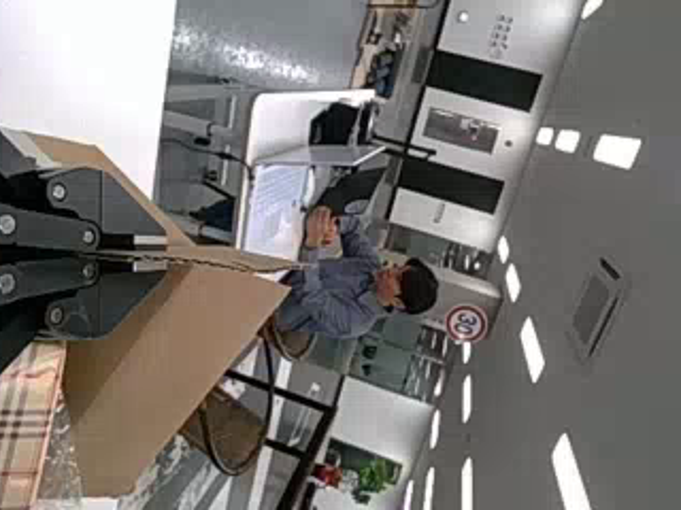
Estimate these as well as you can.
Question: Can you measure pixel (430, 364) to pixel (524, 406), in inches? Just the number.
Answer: 251.9

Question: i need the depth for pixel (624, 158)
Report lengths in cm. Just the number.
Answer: 439.4

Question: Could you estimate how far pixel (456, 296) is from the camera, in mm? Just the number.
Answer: 8403

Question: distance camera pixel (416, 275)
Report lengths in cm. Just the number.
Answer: 181.3

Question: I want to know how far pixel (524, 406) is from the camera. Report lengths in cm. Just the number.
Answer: 513.4

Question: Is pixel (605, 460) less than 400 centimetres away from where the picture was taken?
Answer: yes

